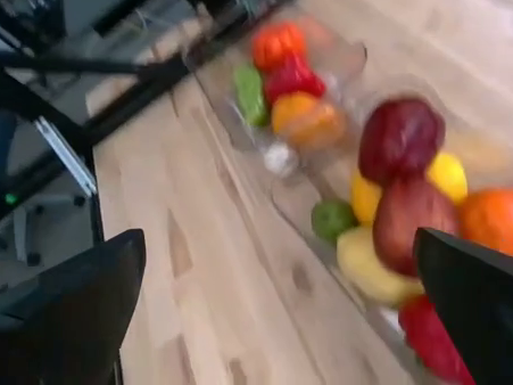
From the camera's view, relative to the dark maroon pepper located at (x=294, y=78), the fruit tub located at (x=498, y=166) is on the right.
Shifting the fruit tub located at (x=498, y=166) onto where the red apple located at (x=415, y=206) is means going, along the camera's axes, 13 centimeters left, 3 centimeters down and 10 centimeters back.
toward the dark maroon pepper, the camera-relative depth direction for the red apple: farther
